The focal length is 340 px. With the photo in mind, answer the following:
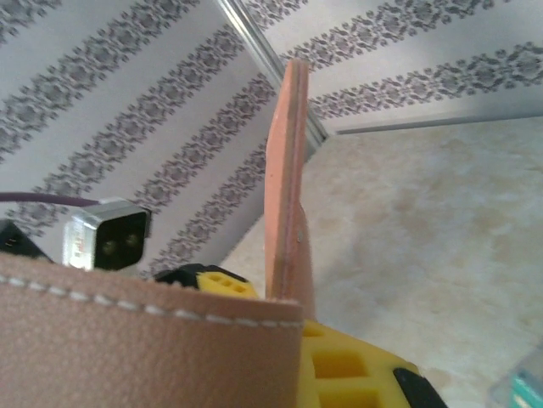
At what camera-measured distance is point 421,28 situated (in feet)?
1.805

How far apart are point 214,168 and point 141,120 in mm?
195

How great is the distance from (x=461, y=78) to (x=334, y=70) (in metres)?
0.270

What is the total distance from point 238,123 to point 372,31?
14.34 inches

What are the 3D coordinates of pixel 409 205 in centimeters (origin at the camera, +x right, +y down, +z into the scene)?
(22.3, -0.4, 53.8)

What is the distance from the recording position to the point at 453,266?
41.7 cm

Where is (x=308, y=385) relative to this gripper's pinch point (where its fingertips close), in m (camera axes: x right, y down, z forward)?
(0.006, -0.004, -0.035)

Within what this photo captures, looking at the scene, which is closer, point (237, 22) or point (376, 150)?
point (376, 150)

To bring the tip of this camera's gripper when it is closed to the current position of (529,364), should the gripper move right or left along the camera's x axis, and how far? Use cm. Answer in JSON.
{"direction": "right", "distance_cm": 22.5}

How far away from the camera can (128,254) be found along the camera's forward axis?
0.231 meters

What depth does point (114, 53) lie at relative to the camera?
666mm

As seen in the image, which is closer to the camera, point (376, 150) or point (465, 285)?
point (465, 285)

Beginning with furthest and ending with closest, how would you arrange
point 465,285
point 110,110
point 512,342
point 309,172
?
point 309,172 → point 110,110 → point 465,285 → point 512,342

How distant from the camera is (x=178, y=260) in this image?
2.564ft

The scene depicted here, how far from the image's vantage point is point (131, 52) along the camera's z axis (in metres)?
0.682

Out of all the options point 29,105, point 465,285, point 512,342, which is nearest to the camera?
point 512,342

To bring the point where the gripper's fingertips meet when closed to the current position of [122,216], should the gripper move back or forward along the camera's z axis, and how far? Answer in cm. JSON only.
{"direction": "forward", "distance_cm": 12.4}

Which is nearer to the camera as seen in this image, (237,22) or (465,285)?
(465,285)

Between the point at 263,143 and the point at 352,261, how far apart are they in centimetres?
45.3

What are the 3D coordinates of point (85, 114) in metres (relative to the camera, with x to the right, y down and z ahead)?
(-0.366, -0.183, 0.650)

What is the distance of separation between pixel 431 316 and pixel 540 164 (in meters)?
0.259

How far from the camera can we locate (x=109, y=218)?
0.209 metres

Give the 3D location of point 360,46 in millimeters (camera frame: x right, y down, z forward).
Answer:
(175, -318, 656)

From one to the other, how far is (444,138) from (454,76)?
106 mm

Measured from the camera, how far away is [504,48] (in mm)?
491

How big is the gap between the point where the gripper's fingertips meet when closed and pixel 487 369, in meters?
0.331

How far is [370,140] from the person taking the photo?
756mm
